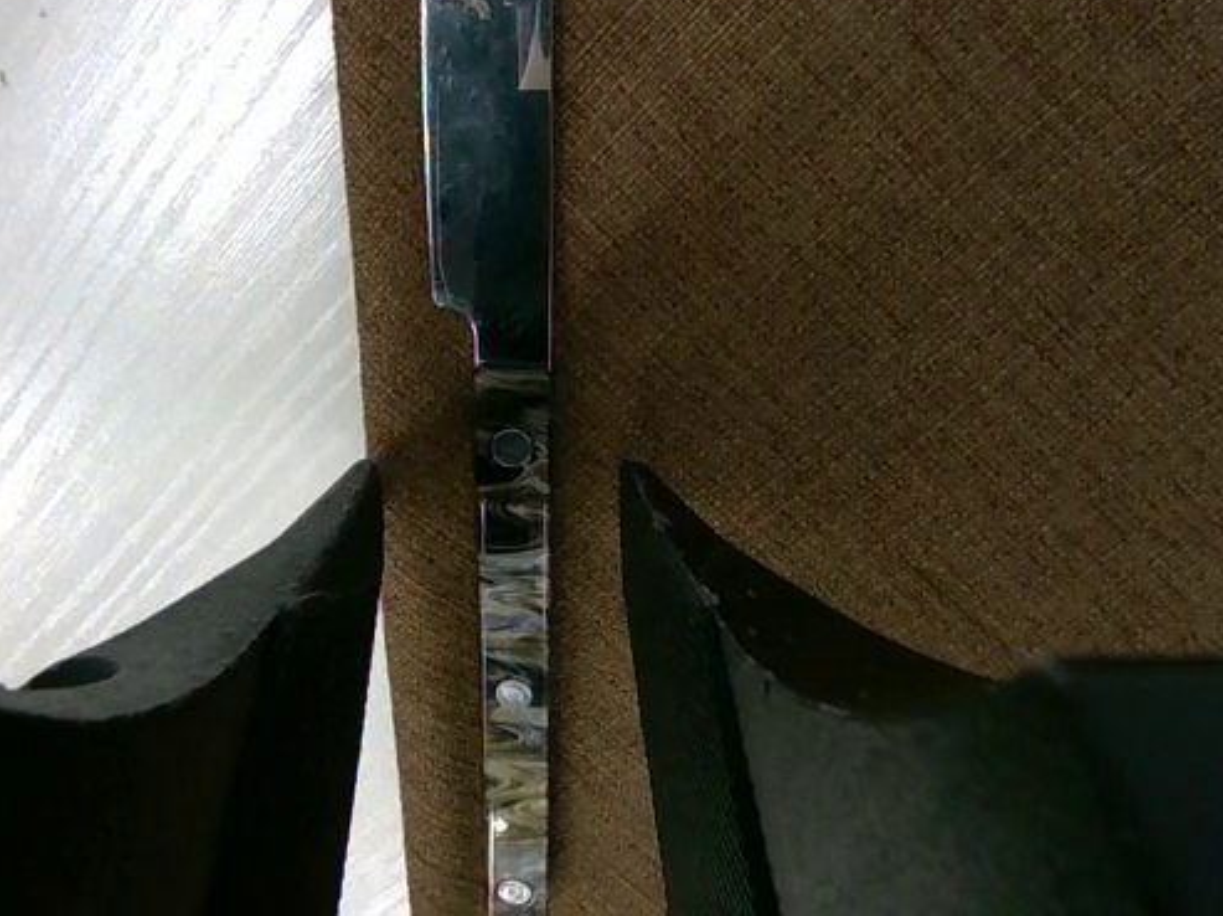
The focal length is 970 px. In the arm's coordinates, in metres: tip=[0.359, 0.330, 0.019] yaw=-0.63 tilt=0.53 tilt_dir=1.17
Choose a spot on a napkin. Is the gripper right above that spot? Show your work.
Napkin: pixel (914, 172)
Going straight down, the gripper lands at: (502, 438)
Gap right in the image ≈ 0.057 m
Gap up in the image ≈ 0.044 m
Image right, in the arm's axes = (cos(yaw), sin(yaw)) = (cos(-0.63), sin(-0.63)) = (0.808, -0.589)
Image up, in the arm's axes = (-sin(yaw), cos(yaw)) = (0.589, 0.808)
Move = gap right × image right + gap up × image up = 0.057 × (0.808, -0.589) + 0.044 × (0.589, 0.808) = (0.072, 0.002) m
Target = tip + move = (0.359, 0.330) + (0.072, 0.002) = (0.431, 0.332) m
Distance to move = √(0.072² + 0.002²) = 0.072 m
Lined up (within 0.02 m)? 0.072 ≥ 0.02, so no
